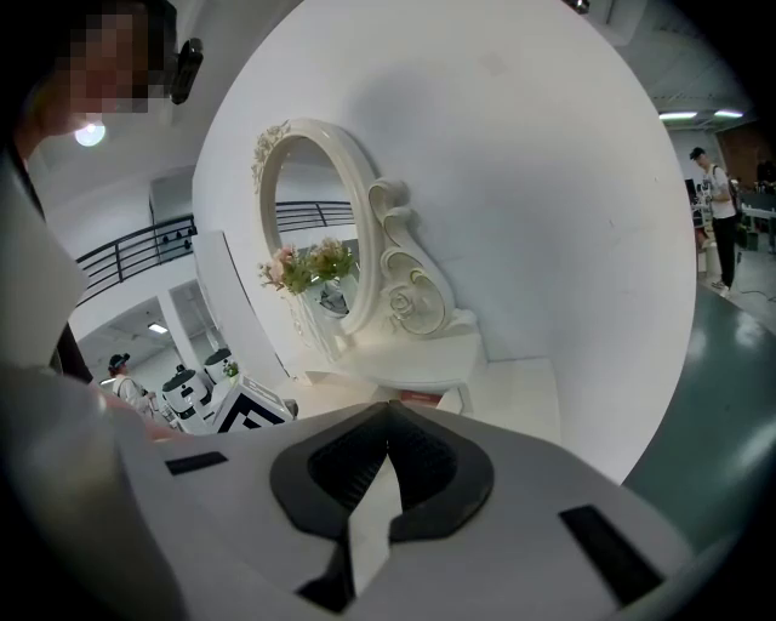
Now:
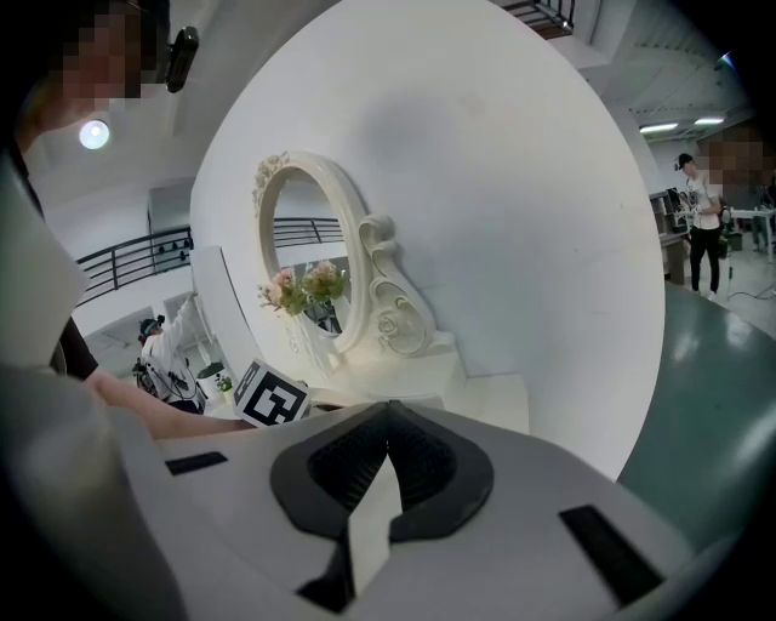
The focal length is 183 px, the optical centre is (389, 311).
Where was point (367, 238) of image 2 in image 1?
[378, 204]
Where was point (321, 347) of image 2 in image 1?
[327, 329]
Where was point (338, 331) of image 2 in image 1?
[345, 311]
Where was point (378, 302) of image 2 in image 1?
[390, 277]
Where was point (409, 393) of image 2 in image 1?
[425, 379]
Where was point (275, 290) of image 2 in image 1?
[277, 267]
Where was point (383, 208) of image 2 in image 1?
[395, 172]
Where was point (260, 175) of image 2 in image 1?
[259, 148]
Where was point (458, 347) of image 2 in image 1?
[480, 327]
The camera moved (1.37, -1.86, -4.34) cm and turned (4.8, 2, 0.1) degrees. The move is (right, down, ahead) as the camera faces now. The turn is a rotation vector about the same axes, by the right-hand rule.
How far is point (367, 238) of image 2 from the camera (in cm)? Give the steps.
Match in image 1: (378, 204)
Lens distortion: too large to triangulate
Depth by eye ≈ 36.9 cm
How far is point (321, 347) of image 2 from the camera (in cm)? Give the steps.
Match in image 1: (327, 329)
Lens distortion: small
Corrected for the turn = (327, 329) rotated by (-4.8, -2, -0.1) degrees = (319, 345)
Parallax in x = 319 - 321 = -2 px, too small to triangulate
Depth by eye ≈ 51.7 cm
